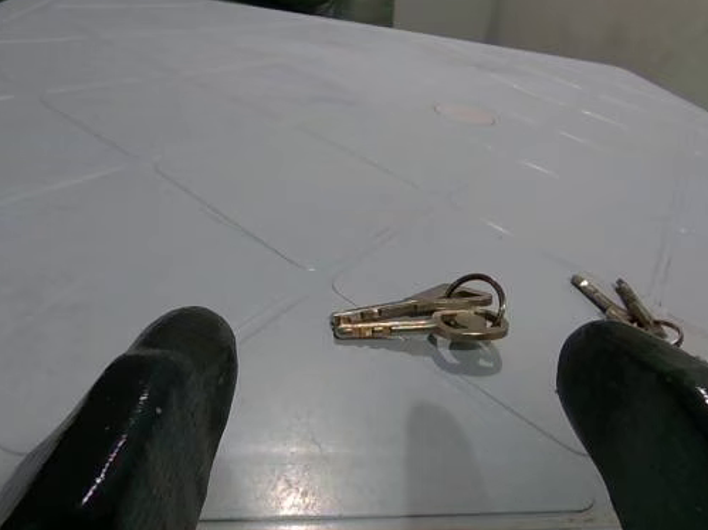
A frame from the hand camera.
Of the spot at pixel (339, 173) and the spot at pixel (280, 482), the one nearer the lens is the spot at pixel (280, 482).
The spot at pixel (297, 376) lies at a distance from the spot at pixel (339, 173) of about 15.7 cm.
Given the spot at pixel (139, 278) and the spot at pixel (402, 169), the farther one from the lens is the spot at pixel (402, 169).
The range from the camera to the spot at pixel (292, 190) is 27.2 cm.
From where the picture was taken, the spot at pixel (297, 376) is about 16.5 cm away.
